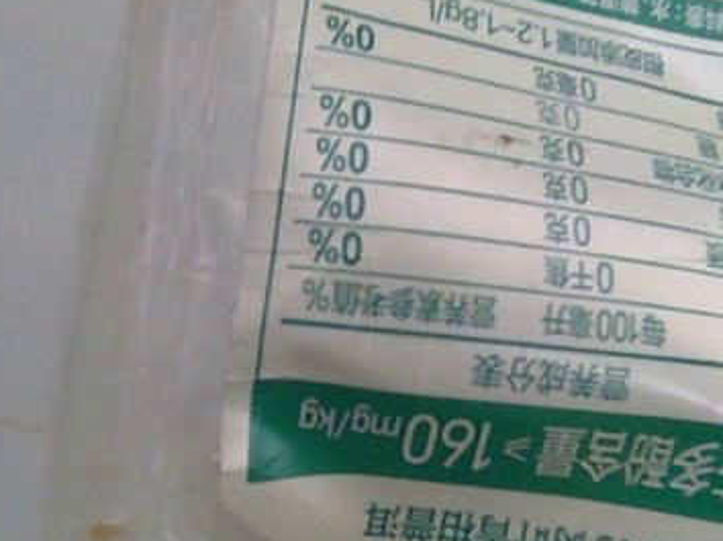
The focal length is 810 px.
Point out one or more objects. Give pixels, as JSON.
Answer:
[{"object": "green-and-white label", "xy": [487, 237]}]

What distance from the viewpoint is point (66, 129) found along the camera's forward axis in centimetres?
34.6

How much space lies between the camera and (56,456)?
26.3 centimetres

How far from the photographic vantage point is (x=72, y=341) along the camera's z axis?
0.950ft

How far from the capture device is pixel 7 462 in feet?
0.86
